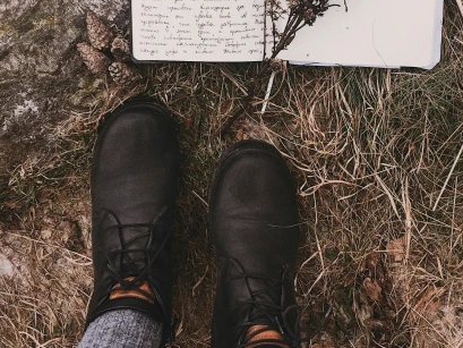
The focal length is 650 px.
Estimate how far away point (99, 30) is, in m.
0.621
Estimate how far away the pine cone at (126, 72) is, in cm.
64.4
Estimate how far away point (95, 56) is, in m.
0.630
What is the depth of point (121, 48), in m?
0.633
